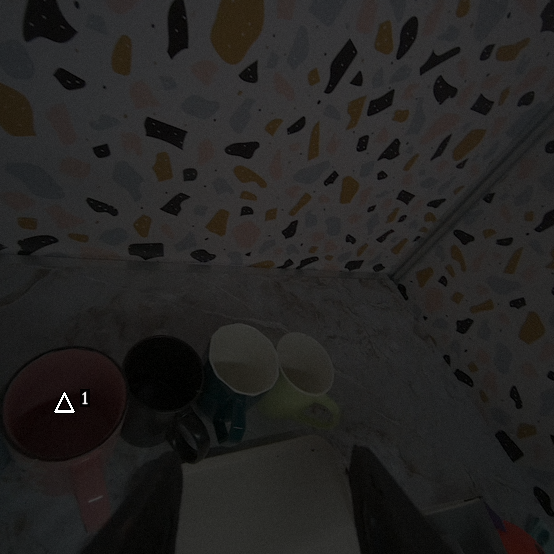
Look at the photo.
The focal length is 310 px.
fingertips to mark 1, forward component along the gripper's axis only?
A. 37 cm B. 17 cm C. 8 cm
B
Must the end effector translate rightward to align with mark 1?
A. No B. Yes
A
